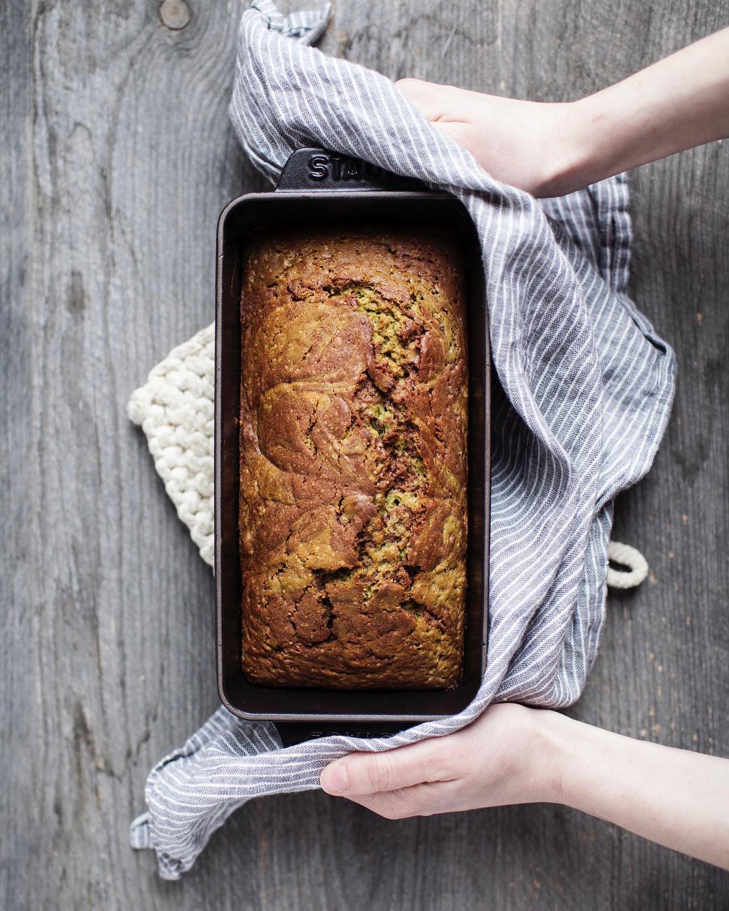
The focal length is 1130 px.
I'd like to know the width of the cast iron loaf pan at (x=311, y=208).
0.137 m
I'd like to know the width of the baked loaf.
0.110 m
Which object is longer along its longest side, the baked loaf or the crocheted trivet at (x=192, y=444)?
the crocheted trivet
